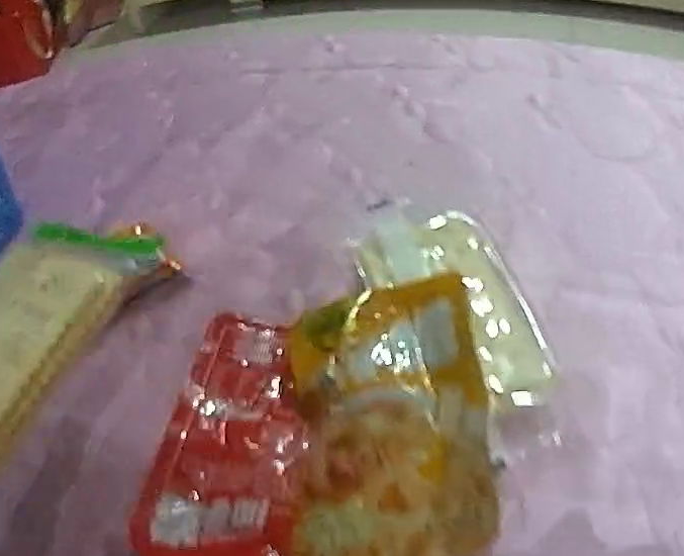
farther target (the yellow pouch, the spot at [293, 268]):
The spot at [293, 268]
red pouch position in the image:
[221, 450]
camera range to the spot at [679, 321]:
7.6 in
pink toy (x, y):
Not in frame
